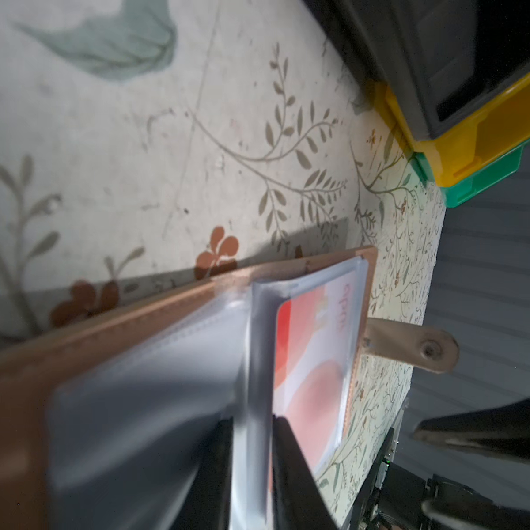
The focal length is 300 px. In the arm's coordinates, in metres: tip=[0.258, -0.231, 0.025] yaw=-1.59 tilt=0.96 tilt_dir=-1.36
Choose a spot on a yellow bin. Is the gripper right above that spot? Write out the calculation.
Yellow bin: pixel (507, 120)
Spot straight below the gripper: (249, 433)
Gap right in the image ≈ 0.217 m
Gap up in the image ≈ 0.106 m
Image right, in the arm's axes = (cos(yaw), sin(yaw)) = (cos(-1.59), sin(-1.59)) = (-0.019, -1.000)
Image up, in the arm's axes = (-sin(yaw), cos(yaw)) = (1.000, -0.019)
Move = gap right * image right + gap up * image up = 0.217 * (-0.019, -1.000) + 0.106 * (1.000, -0.019) = (0.102, -0.219) m
Goal = tip + move = (0.258, -0.231) + (0.102, -0.219) = (0.360, -0.450) m
Distance to move = sqrt(0.102^2 + (-0.219)^2) = 0.242 m
Lined up (within 0.02 m)? 0.242 >= 0.02, so no
